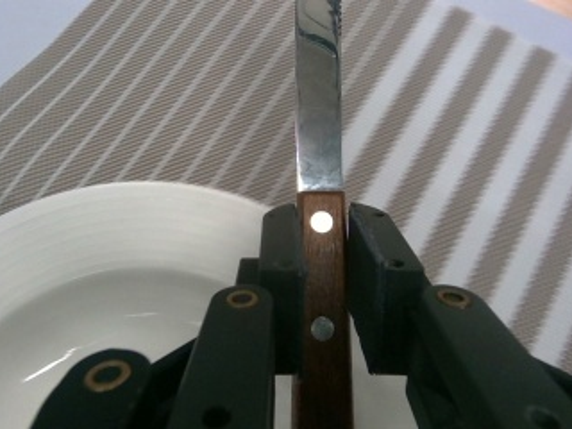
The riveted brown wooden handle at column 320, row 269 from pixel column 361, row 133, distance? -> 106 mm
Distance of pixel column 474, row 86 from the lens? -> 187 mm
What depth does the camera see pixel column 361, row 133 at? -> 181 mm
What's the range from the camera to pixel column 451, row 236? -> 168 mm
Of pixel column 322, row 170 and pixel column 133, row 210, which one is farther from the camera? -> pixel column 133, row 210
